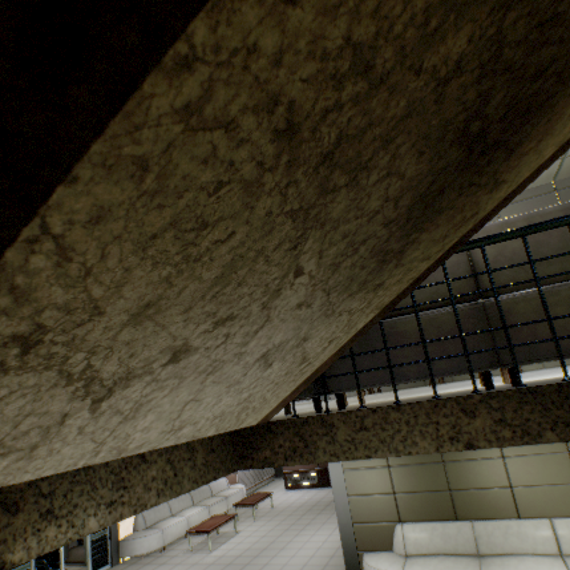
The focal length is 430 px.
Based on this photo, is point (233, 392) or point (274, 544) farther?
point (274, 544)

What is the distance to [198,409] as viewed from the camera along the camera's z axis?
74.5 inches

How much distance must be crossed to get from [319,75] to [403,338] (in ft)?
8.06

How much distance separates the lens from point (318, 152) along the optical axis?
105cm

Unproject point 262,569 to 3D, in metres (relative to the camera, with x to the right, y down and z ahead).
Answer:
(-0.53, 6.50, 9.51)

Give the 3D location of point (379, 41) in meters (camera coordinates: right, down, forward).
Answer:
(0.19, -0.50, 0.91)

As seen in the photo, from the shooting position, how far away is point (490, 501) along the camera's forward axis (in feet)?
24.7

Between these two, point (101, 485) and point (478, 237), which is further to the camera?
point (478, 237)

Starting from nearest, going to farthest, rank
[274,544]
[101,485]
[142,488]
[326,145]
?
[326,145] → [101,485] → [142,488] → [274,544]

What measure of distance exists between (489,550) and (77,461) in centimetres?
805

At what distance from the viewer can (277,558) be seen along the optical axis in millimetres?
10040

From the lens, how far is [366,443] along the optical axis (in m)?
2.68

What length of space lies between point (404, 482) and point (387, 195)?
801 centimetres

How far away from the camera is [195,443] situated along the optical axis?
2.59m

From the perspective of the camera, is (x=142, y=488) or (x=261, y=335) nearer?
(x=261, y=335)

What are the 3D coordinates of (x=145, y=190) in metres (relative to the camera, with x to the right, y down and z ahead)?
(-0.26, -0.18, 0.79)

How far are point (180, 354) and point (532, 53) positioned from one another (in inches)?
58.0

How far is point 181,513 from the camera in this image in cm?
1329

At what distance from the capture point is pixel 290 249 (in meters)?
1.32

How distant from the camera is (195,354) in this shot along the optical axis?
1.44 m

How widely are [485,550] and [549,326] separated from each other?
6455mm

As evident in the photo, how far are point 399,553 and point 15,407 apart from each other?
28.1 feet

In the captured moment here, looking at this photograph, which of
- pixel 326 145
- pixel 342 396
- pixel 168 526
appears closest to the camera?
pixel 326 145
